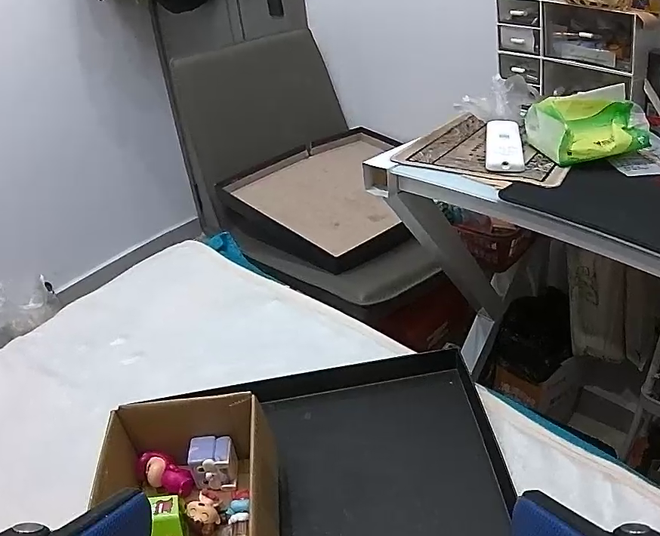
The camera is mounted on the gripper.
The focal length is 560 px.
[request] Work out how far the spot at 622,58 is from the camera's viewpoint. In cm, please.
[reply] I'd say 62.7 centimeters.
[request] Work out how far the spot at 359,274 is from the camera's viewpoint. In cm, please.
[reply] I'd say 86.5 centimeters.
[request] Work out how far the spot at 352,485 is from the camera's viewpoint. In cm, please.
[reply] I'd say 51.2 centimeters.
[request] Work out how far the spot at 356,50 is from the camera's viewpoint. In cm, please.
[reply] I'd say 113.9 centimeters.
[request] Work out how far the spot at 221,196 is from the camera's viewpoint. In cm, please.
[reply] I'd say 102.2 centimeters.
